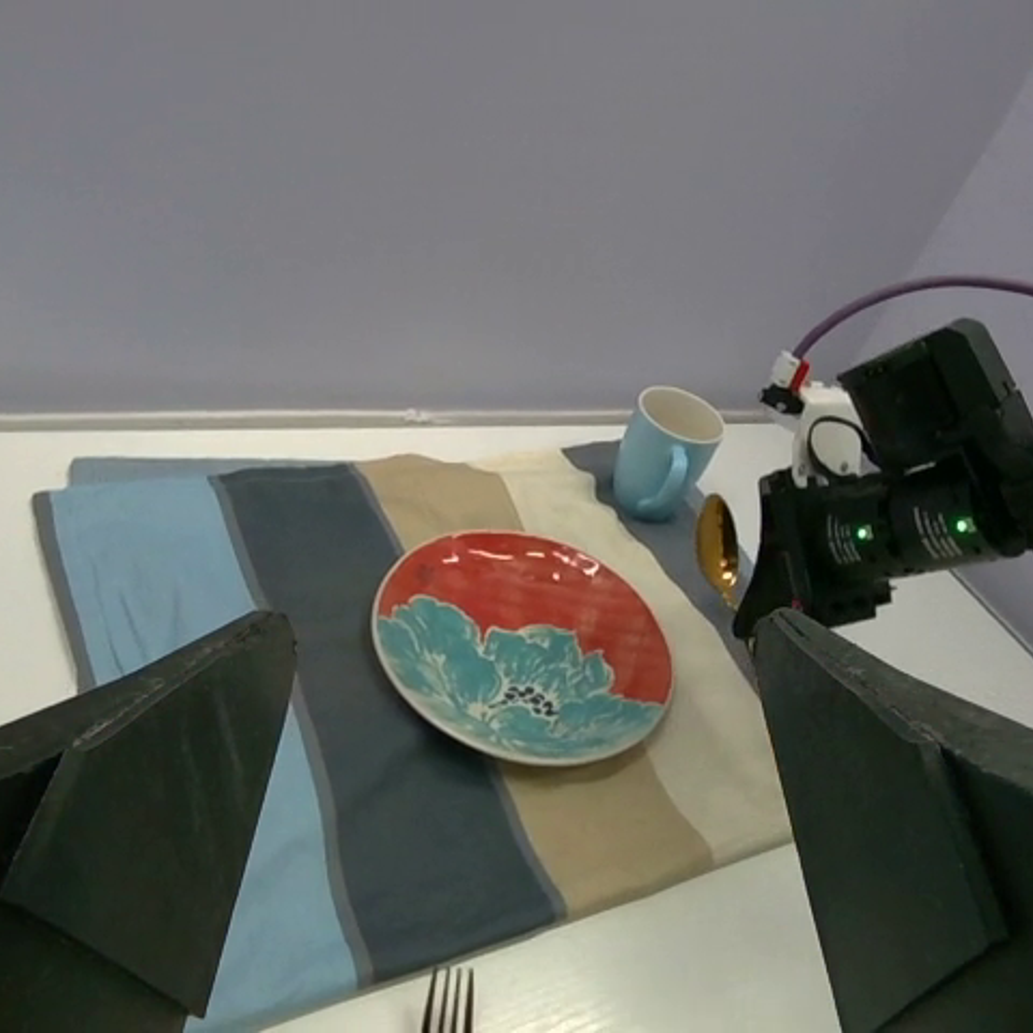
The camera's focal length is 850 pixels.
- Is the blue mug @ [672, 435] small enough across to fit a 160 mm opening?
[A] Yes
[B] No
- [A] Yes
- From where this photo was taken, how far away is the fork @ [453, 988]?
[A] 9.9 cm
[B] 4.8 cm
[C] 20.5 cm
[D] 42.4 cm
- [D] 42.4 cm
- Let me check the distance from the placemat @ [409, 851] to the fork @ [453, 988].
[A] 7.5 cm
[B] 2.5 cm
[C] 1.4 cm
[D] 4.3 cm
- [A] 7.5 cm
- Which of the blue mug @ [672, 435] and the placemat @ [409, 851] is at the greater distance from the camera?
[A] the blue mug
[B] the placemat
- [A] the blue mug
